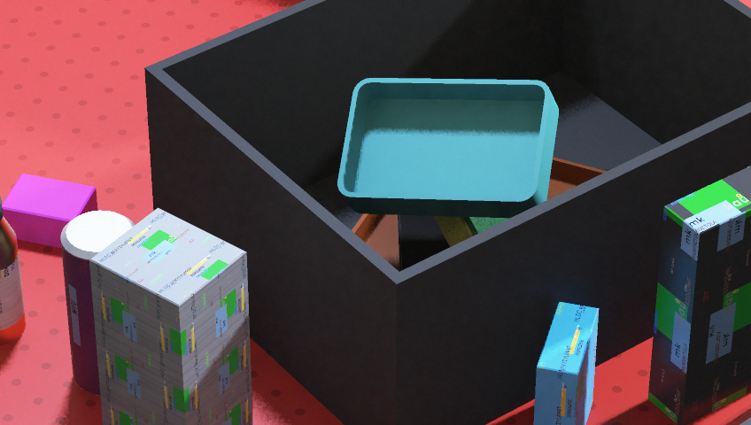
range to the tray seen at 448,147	7 feet
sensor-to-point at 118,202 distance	7 feet
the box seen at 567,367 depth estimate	6 feet
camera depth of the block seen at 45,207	7 feet
